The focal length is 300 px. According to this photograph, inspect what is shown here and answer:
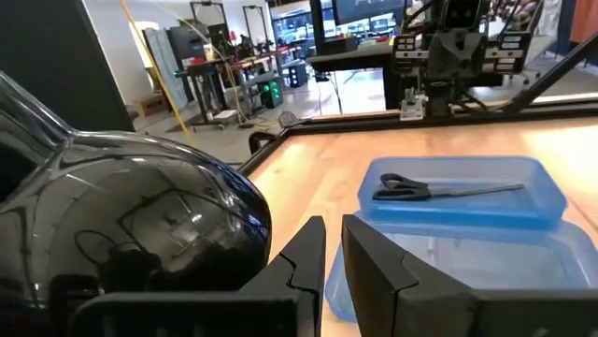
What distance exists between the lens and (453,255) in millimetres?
315

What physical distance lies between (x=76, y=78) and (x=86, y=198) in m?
2.092

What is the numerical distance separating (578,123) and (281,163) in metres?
0.571

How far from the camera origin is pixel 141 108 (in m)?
4.654

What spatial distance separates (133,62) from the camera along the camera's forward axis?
4433 millimetres

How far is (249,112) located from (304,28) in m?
1.555

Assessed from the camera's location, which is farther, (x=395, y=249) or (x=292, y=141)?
(x=292, y=141)

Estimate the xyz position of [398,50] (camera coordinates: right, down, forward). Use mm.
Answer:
(153, -191, 473)

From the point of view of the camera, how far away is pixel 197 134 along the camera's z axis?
4190 millimetres

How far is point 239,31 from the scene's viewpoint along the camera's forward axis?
445.6cm

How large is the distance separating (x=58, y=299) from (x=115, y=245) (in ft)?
0.067

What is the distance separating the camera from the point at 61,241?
0.299 ft

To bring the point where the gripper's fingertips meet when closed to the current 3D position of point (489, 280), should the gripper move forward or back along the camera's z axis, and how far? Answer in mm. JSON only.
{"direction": "forward", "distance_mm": 169}

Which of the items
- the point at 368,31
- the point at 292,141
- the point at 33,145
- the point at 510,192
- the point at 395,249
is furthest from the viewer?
the point at 368,31

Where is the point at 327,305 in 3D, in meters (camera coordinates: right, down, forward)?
(0.025, 0.126, 0.286)

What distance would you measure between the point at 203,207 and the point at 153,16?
5146 millimetres

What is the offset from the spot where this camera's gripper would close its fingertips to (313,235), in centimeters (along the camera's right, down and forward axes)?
(-0.7, -0.1, -2.3)

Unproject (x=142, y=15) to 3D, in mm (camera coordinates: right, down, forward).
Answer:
(-2241, -2202, 4229)

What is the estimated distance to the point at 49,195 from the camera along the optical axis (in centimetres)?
9.5

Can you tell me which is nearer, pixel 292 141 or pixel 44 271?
pixel 44 271

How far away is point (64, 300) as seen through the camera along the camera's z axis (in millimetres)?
90

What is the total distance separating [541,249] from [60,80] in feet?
6.900

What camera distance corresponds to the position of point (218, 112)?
4406 millimetres

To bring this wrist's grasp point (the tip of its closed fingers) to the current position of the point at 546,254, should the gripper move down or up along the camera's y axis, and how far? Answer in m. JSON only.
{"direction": "down", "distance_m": 0.062}

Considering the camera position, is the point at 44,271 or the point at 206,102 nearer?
the point at 44,271

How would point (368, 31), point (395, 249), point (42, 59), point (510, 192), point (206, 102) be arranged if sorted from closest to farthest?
point (395, 249)
point (510, 192)
point (368, 31)
point (42, 59)
point (206, 102)

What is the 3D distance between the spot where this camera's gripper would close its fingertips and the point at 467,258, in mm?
263
